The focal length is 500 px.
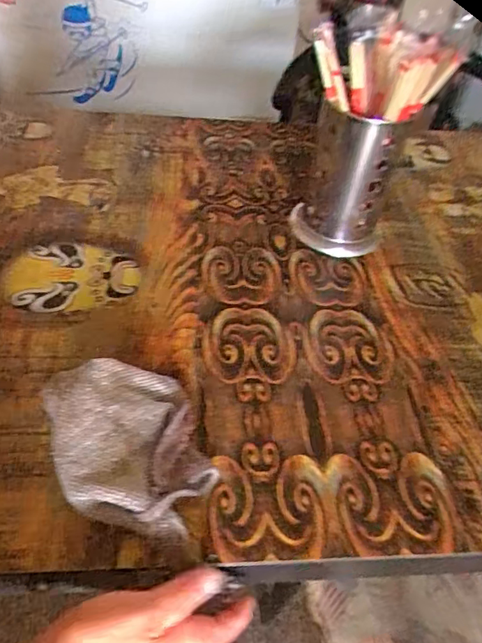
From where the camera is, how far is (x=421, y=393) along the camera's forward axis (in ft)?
1.582

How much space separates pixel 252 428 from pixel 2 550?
8.17 inches

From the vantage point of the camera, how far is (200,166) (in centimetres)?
72.8

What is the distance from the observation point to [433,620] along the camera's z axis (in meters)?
0.620

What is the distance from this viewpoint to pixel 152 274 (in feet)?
1.842

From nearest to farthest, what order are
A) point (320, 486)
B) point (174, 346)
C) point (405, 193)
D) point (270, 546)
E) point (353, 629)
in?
point (270, 546) < point (320, 486) < point (174, 346) < point (353, 629) < point (405, 193)

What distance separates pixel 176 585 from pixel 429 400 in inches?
11.37

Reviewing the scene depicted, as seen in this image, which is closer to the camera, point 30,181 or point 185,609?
point 185,609

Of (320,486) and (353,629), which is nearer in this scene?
(320,486)

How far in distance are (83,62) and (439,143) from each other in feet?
5.441

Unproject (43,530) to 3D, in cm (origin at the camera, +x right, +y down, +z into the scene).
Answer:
(-14.1, 14.9, 36.1)

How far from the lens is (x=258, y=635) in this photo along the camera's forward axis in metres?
0.969

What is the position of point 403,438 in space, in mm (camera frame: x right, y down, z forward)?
(144, 104, 445)

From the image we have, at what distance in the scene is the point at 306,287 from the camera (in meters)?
0.575

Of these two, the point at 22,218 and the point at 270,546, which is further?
the point at 22,218

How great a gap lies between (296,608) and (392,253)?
751 millimetres

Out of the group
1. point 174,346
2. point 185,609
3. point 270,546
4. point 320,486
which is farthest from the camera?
point 174,346

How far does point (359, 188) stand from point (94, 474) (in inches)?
16.53

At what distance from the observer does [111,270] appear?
0.558 meters

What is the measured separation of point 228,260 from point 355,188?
17.1cm

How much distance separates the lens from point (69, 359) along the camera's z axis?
1.531 ft

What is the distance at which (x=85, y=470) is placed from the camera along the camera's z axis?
35.8 centimetres

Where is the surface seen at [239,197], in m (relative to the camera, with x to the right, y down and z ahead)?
(-0.003, -0.170, 0.687)
